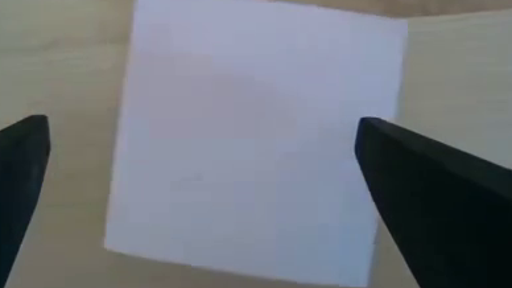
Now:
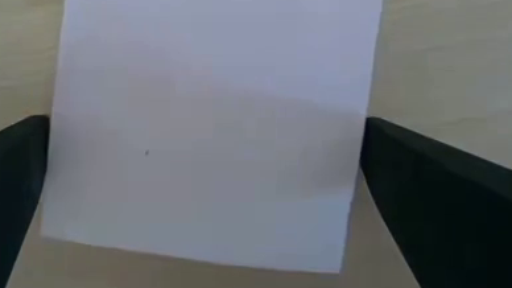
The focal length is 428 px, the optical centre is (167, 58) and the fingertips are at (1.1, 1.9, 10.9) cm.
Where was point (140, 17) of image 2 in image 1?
[194, 61]
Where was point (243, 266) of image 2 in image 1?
[271, 279]
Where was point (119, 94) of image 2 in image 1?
[174, 125]
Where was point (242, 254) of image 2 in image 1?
[271, 269]
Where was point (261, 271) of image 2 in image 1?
[287, 285]
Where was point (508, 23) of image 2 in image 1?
out of view
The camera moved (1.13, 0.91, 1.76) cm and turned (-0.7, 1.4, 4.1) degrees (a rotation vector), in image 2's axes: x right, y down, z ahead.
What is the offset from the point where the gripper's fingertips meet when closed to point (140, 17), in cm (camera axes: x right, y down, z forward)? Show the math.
Same point in image 1: (194, 61)
Lens distortion: small
With the camera's turn undone = (194, 61) rotated by (0.7, -1.4, -4.1) degrees = (183, 54)
Disparity in x = 183 − 140 = 43 px
Pixels from centre = 183 − 167 = 16 px
Depth = (focal length × move right − pixels from centre × move ahead) / disparity = (428 × 1.13 − 16 × 1.76) / 43 = (483.64 − 28.16) / 43 = 455.48 / 43 = 10.6 cm
Right of the camera = (x − centre x) × depth / focal length = (140 − 167) × 10.6 / 428 = -0.7 cm
Down from the camera = (y − centre y) × depth / focal length = (17 − 58) × 10.6 / 428 = -1.0 cm
Offset = (right, down, depth) − fingertips = (-0.7, -1.0, 10.6) − (1.1, 1.9, 10.9) = (-1.8, -2.9, -0.3) cm
Between the fingers? no
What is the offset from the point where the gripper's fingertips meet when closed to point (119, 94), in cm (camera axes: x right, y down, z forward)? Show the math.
Same point in image 1: (174, 125)
Lens distortion: small
With the camera's turn undone = (174, 125) rotated by (0.7, -1.4, -4.1) degrees = (168, 119)
Disparity in x = 168 − 119 = 49 px
Pixels from centre = 168 − 167 = 1 px
Depth = (focal length × move right − pixels from centre × move ahead) / disparity = (428 × 1.13 − 1 × 1.76) / 49 = (483.64 − 1.76) / 49 = 481.88 / 49 = 9.8 cm
Right of the camera = (x − centre x) × depth / focal length = (119 − 167) × 9.8 / 428 = -1.1 cm
Down from the camera = (y − centre y) × depth / focal length = (94 − 58) × 9.8 / 428 = 0.8 cm
Offset = (right, down, depth) − fingertips = (-1.1, 0.8, 9.8) − (1.1, 1.9, 10.9) = (-2.2, -1.1, -1.1) cm
Between the fingers? maybe
